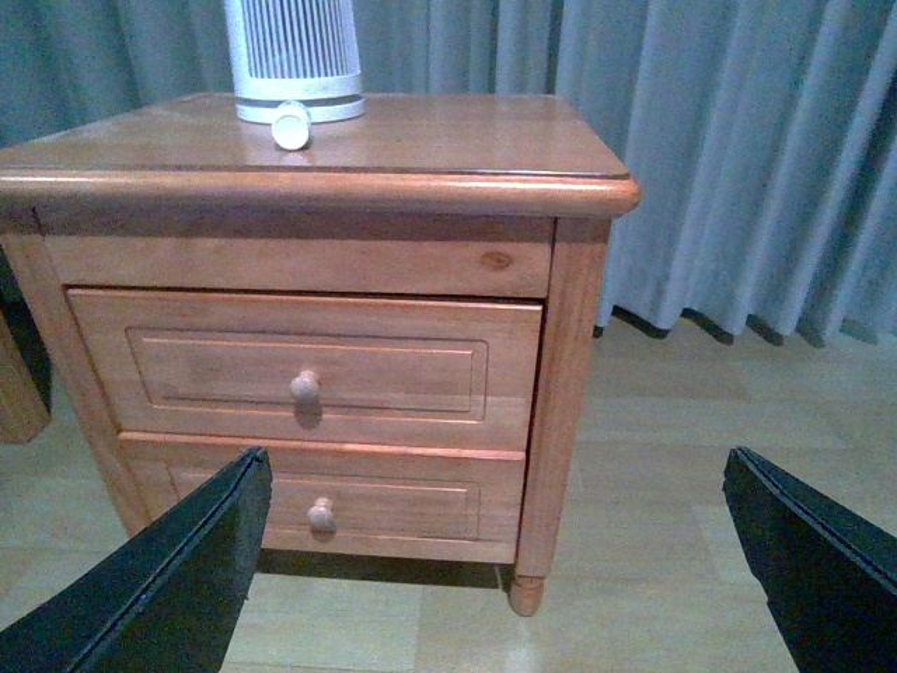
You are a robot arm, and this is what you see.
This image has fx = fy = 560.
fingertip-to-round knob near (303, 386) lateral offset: 0.13 meters left
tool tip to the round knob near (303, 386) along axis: 0.32 meters
